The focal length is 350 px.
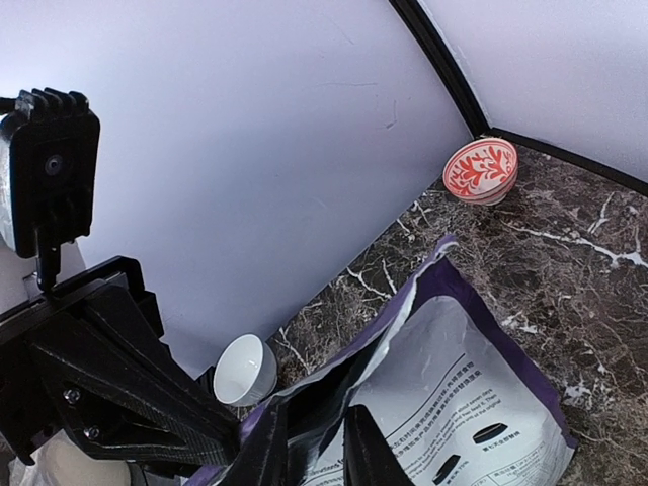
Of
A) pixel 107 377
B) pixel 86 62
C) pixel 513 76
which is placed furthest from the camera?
pixel 513 76

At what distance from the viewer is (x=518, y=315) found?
1.110 feet

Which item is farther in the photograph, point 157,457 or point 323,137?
point 323,137

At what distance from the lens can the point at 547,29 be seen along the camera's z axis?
0.288 m

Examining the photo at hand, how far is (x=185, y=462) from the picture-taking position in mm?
99

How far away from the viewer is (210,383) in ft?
2.087

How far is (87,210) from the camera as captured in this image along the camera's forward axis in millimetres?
109

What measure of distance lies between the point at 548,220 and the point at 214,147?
47.3 cm

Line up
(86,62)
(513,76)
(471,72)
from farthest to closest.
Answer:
(471,72), (513,76), (86,62)

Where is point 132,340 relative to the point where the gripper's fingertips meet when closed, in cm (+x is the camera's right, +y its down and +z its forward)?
(-6.5, -1.8, 1.4)

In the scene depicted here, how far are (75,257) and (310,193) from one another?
0.451 metres

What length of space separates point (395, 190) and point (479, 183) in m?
0.171

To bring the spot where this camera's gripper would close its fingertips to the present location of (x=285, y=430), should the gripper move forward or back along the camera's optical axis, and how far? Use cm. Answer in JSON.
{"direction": "back", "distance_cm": 1.8}

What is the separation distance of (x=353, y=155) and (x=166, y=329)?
45.9 cm

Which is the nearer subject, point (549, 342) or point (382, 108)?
point (549, 342)

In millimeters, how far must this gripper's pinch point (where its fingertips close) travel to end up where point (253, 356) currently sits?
469

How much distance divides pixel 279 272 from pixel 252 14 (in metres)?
0.426

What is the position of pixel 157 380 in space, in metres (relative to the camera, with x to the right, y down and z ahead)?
(-0.051, 0.044, 0.099)

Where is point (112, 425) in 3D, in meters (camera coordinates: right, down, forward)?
(-0.082, 0.074, 0.112)

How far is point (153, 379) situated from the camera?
99 millimetres

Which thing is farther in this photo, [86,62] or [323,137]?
[323,137]

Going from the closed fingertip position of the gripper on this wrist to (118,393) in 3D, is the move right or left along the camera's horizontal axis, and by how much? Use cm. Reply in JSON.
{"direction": "left", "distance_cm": 6.3}

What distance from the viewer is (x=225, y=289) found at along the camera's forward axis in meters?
0.592

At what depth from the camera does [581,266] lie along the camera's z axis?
12.26 inches

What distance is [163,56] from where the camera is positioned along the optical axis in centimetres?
40.3

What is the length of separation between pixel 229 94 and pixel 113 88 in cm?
17.0

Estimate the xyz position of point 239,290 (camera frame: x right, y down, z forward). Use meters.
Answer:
(-0.133, 0.082, 0.601)
